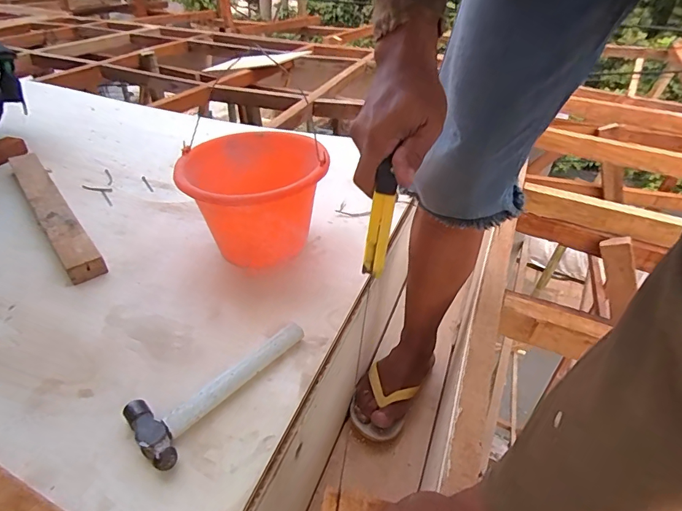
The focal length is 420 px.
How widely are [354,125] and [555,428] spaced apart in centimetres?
27.0

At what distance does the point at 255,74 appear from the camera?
2006mm

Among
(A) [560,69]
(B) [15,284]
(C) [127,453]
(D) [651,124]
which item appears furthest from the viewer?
(D) [651,124]

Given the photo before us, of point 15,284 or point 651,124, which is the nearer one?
point 15,284

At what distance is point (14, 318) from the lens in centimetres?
60.4

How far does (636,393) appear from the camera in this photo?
0.209 metres

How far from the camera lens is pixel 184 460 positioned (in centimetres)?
42.7

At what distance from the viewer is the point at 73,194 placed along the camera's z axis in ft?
2.888

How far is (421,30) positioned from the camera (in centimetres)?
35.7

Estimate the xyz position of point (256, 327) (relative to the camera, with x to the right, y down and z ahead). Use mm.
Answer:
(-121, 102, 585)

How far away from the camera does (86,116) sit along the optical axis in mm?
1297

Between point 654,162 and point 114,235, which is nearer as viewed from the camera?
point 114,235

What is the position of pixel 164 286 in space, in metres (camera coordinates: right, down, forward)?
(-0.284, 0.050, 0.654)

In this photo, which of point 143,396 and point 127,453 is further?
point 143,396

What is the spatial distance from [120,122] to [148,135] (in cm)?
16.7

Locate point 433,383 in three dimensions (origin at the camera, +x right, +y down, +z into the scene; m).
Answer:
(0.178, 0.253, 0.830)

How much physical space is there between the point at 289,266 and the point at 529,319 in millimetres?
389

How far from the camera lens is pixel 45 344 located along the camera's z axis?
56.6 cm

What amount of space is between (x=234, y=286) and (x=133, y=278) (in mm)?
170

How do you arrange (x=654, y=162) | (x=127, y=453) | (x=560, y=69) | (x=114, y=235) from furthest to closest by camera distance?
(x=654, y=162)
(x=114, y=235)
(x=560, y=69)
(x=127, y=453)

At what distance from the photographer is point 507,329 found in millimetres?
677

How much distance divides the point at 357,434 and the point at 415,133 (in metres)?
0.554

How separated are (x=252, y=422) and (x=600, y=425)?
0.344 metres
